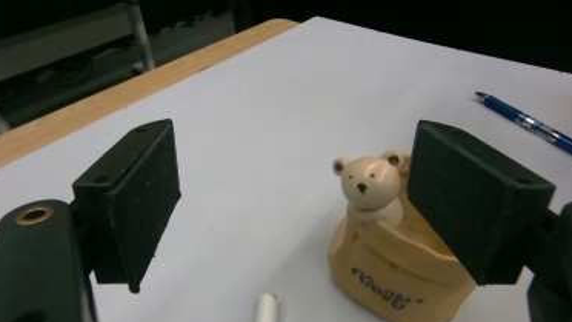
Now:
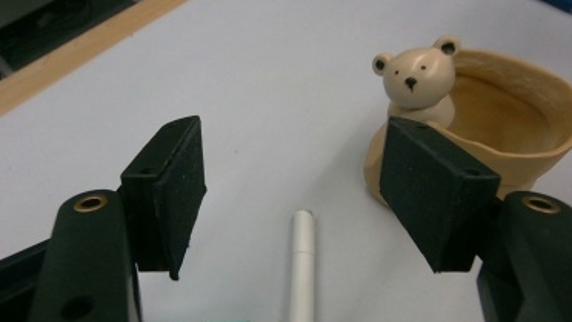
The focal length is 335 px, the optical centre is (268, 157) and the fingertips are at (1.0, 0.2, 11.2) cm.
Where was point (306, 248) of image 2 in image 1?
out of view
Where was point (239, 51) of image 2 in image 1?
[223, 132]
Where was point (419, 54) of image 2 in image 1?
[370, 163]
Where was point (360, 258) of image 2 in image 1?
out of view
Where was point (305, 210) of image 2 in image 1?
[269, 294]
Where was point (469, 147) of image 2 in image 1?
[414, 247]
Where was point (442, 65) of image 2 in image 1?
[388, 174]
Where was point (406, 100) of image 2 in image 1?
[360, 202]
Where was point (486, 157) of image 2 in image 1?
[428, 259]
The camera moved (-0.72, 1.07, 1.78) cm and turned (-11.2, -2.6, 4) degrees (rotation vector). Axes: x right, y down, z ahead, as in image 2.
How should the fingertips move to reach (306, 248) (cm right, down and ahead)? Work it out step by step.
In image 1: out of view, so can't triangulate
Depth by eye ≈ 19.2 cm
Right of the camera = (x - centre x) * depth / focal length = (306 - 268) * 19.2 / 335 = 2.2 cm
Down from the camera = (y - centre y) * depth / focal length = (248 - 157) * 19.2 / 335 = 5.2 cm
Offset = (right, down, depth) - fingertips = (2.2, 5.2, 19.2) - (1.0, 0.2, 11.2) = (1.2, 5.0, 8.0) cm
Between the fingers? no
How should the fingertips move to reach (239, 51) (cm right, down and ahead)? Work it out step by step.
In image 1: (223, 132)
Lens distortion: small
With the camera's turn undone = (223, 132) rotated by (11.2, 2.6, -4) degrees = (233, 67)
Shift in y = 67 - 51 = 16 px
Pixels from centre = 67 - 157 = -90 px
Depth = (focal length * move down - pixels from centre * move ahead) / shift = (335 * 1.07 - (-90) * 1.78) / 16 = (358.45 - (-160.2)) / 16 = 518.65 / 16 = 32.4 cm
Right of the camera = (x - centre x) * depth / focal length = (239 - 268) * 32.4 / 335 = -2.8 cm
Down from the camera = (y - centre y) * depth / focal length = (51 - 157) * 32.4 / 335 = -10.3 cm
Offset = (right, down, depth) - fingertips = (-2.8, -10.3, 32.4) - (1.0, 0.2, 11.2) = (-3.8, -10.5, 21.2) cm
Between the fingers? no
